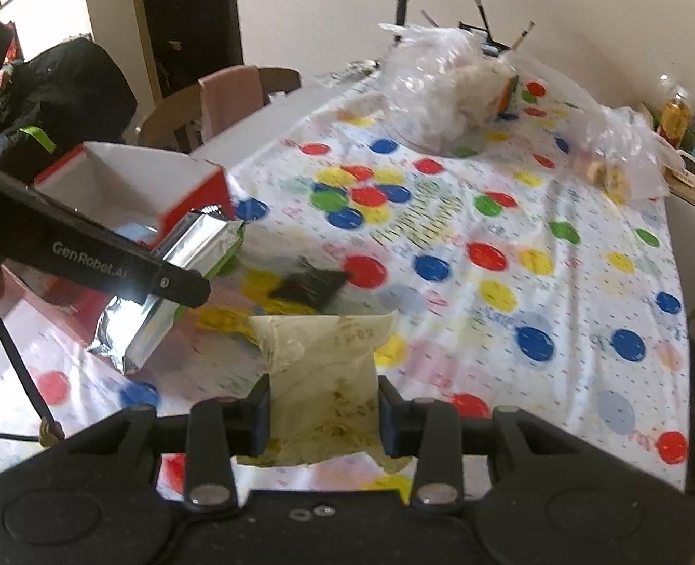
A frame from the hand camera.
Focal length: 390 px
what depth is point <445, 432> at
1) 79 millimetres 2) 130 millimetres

1)

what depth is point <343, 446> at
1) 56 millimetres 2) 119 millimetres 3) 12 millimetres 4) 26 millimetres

2)

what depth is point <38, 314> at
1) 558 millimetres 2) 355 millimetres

2)

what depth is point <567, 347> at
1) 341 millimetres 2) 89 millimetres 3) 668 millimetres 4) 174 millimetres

1)

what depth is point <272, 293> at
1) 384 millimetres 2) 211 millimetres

1)

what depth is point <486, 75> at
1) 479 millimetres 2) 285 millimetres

1)

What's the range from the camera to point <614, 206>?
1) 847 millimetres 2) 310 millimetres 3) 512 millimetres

3)

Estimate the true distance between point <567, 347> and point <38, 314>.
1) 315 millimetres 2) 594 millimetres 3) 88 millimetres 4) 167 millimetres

2)

